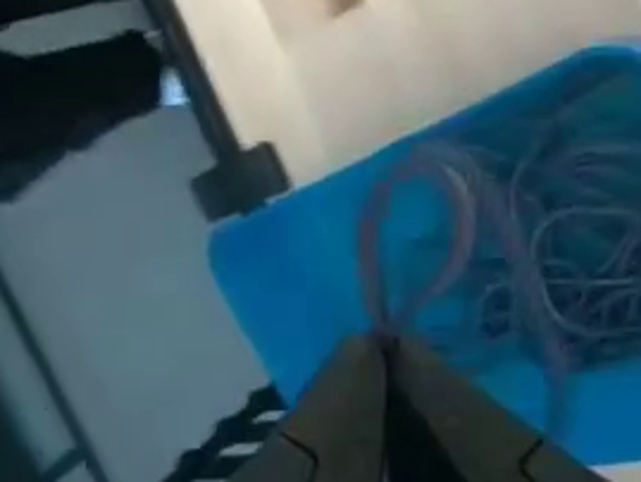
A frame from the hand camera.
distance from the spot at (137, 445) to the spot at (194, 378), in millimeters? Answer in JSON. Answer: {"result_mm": 365}
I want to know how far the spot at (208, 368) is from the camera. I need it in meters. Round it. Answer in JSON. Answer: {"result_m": 1.71}
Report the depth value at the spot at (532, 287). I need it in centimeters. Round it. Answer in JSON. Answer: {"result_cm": 31}
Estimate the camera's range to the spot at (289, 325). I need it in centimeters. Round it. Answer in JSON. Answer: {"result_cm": 32}
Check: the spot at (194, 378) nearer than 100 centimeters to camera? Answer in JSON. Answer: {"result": false}
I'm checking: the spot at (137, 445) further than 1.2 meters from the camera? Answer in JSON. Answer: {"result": true}
